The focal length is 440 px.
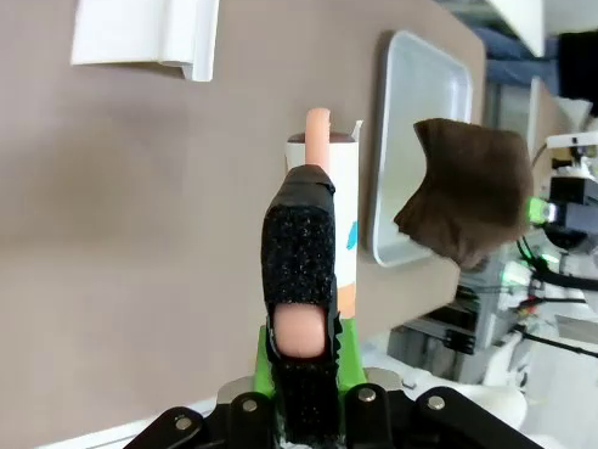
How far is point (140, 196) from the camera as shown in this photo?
391mm

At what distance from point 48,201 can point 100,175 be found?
0.053 meters

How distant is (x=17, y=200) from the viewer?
30.7 centimetres

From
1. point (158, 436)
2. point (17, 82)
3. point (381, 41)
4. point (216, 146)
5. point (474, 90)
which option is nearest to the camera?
point (158, 436)

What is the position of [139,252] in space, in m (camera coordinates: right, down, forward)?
(-0.153, 0.026, 0.401)

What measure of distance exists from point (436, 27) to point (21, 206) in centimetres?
74.7

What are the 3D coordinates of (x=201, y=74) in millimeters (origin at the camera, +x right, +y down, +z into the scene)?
(-89, -138, 381)

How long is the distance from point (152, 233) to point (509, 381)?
253.9 centimetres

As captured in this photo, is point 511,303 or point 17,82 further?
point 511,303

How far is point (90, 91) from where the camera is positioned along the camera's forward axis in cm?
33.6

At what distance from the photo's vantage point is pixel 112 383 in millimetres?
398

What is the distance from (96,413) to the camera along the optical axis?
0.388 m

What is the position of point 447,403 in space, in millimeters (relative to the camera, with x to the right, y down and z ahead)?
(37, 44, 98)

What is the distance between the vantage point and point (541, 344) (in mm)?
2965

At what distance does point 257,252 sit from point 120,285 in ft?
0.569

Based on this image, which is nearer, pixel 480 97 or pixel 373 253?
pixel 373 253

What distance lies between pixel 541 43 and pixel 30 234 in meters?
1.741

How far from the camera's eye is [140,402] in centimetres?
42.6

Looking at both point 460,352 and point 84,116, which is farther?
point 460,352

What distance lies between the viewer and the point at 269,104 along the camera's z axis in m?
0.486

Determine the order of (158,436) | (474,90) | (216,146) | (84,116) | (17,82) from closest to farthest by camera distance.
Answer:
(158,436)
(17,82)
(84,116)
(216,146)
(474,90)

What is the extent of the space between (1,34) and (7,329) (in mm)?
244

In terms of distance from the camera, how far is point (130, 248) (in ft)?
1.291
